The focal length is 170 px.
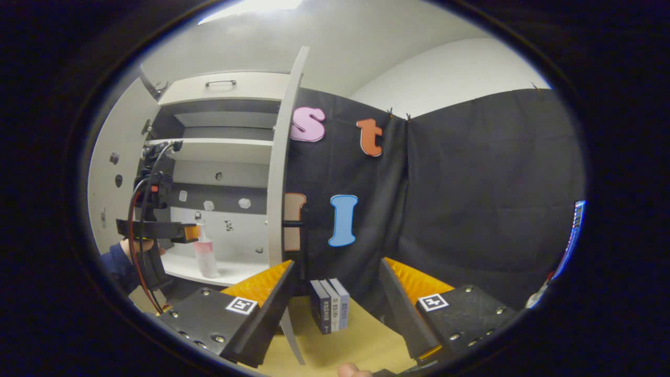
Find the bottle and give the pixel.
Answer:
(205,256)

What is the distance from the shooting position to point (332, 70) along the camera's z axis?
1.581m

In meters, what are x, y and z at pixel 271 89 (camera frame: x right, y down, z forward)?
(-0.216, -0.398, 0.439)

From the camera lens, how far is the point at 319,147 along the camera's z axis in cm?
91.8

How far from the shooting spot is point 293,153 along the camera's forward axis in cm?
87.1

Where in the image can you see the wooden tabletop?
(361,340)

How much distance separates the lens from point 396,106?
130.2 cm

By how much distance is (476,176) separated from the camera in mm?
623

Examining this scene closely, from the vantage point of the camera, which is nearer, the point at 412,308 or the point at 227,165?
the point at 412,308

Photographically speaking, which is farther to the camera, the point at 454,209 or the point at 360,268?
the point at 360,268

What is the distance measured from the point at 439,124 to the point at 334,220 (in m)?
0.938

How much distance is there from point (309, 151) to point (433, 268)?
106.7 cm

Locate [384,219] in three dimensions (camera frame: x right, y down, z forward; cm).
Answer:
(30.6, 18.8, 98.4)

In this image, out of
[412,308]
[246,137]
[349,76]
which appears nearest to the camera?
[412,308]

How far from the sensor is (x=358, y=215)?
0.982m

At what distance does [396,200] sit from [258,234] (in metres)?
0.830

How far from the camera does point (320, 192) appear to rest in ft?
2.984

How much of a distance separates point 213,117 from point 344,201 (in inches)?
32.90

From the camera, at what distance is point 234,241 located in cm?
62.3
